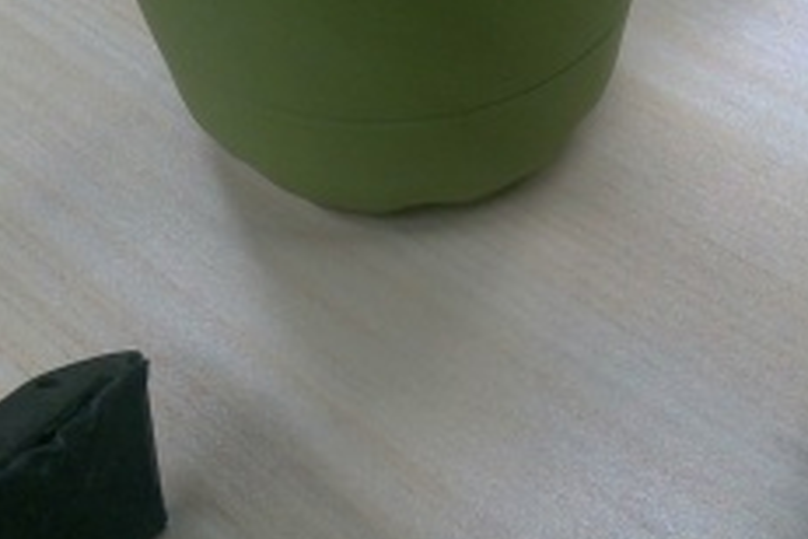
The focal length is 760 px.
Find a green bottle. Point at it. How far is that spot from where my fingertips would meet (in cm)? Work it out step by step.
Where the fingertips would meet: pixel (513, 369), depth ≈ 11.2 cm
Green bottle: pixel (390, 36), depth ≈ 8.0 cm
Forward = object depth − fingertip depth = 8.0 − 11.2 = -3.2 cm
Right of the fingertips ≈ -1.6 cm
Down from the fingertips ≈ -3.7 cm
Straight-line distance = √(forward² + right² + down²) = √((-3.2)² + (-1.6)² + (-3.7)²) = 5.1 cm
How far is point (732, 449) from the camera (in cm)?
10.1
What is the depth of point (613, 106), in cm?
12.8
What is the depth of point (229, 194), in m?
0.12
